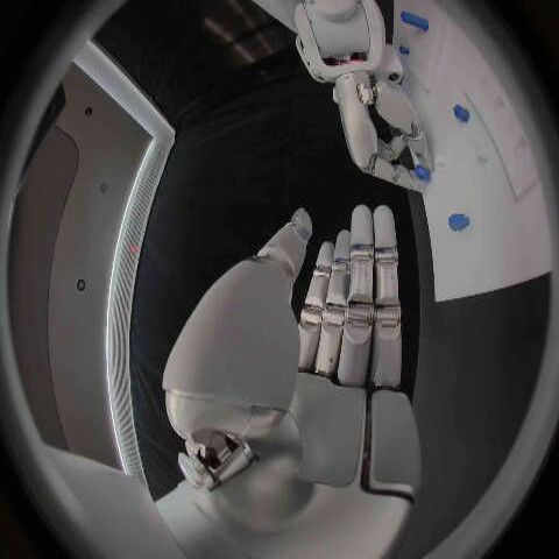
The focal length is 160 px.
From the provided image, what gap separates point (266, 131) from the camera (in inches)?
33.67

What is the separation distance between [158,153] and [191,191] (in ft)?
2.79

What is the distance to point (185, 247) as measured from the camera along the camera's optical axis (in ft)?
2.73

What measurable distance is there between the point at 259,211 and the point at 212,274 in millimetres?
333

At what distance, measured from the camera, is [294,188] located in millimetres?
697

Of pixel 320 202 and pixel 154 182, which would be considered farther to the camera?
pixel 154 182

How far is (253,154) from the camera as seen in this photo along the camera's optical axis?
0.83m

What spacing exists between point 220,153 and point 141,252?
2.979ft

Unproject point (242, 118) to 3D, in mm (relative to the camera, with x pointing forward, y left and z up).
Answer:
(972, 308, 1010)

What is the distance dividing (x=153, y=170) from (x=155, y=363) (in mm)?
1387

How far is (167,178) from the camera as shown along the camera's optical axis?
1114mm

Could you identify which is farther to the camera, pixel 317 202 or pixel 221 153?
pixel 221 153

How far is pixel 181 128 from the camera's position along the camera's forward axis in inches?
50.88

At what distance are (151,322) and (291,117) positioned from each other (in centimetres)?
139.1

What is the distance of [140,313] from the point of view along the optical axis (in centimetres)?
86.8

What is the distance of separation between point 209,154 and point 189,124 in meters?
0.85

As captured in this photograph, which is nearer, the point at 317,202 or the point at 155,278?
the point at 317,202

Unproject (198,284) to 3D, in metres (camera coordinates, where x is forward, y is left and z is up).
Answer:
(0.751, 0.429, -0.017)

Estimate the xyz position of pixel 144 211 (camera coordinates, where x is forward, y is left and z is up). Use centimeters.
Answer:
(104.6, 121.6, 49.1)

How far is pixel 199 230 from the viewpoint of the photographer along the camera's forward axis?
2.712 ft

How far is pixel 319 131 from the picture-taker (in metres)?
0.73
